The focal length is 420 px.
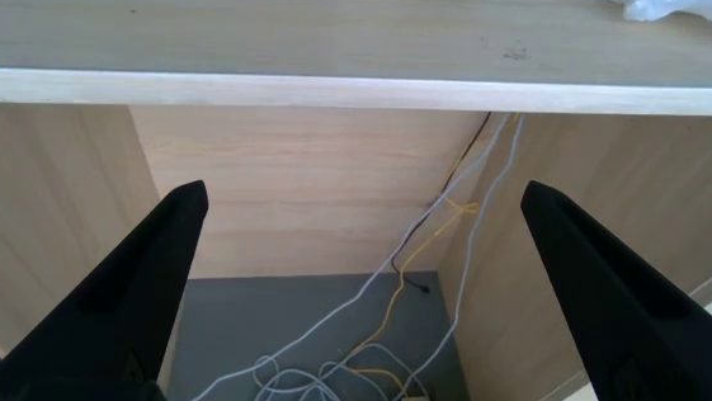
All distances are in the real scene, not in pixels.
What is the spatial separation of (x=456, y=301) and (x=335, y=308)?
319mm

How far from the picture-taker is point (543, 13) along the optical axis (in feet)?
0.98

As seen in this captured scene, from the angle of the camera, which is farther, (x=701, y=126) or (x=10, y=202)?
(x=701, y=126)

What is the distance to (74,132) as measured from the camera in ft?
1.85

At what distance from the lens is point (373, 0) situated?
282mm

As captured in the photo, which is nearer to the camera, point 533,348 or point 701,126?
point 701,126

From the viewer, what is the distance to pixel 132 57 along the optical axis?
220 mm

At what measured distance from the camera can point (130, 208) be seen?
0.74 m

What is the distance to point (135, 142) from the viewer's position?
2.529 feet

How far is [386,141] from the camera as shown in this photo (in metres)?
0.87

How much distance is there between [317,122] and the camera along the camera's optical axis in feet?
2.70

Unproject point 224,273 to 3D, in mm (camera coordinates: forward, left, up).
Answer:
(1147, 371, -205)

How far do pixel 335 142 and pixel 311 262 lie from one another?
41.6cm

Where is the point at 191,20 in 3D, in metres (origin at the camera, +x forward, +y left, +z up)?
(0.243, 0.097, 0.104)

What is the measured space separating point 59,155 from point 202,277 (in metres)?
0.68

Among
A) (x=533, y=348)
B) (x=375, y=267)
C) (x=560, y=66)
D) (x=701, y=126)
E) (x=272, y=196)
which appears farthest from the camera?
(x=375, y=267)

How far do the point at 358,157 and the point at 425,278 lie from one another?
19.31 inches

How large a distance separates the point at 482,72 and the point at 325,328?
95.6cm

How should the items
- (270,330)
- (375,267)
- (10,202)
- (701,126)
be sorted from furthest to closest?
(375,267) → (270,330) → (701,126) → (10,202)

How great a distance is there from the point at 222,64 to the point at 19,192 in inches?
15.25

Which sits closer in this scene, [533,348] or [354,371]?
[533,348]

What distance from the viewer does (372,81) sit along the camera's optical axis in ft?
0.77

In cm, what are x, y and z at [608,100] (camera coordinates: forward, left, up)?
(26.7, -15.3, 6.0)
